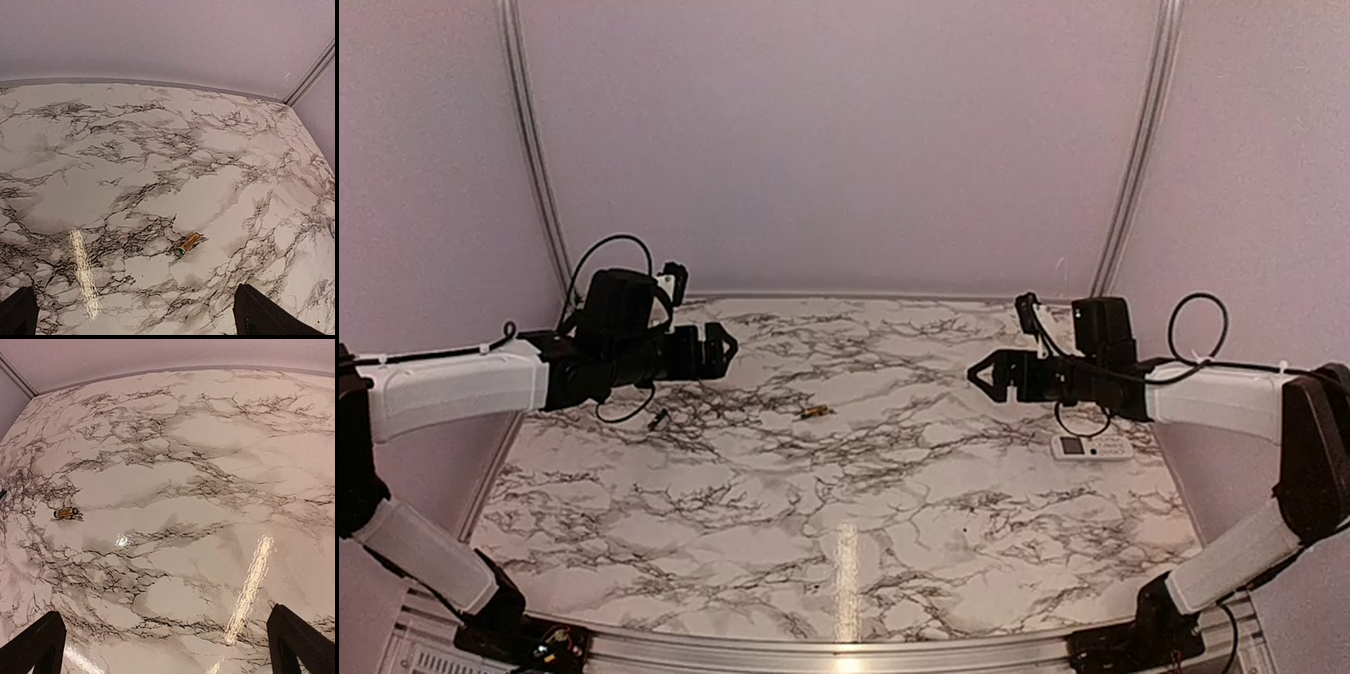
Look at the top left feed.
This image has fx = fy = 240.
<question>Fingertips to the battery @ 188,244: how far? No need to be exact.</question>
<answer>0.22 metres</answer>
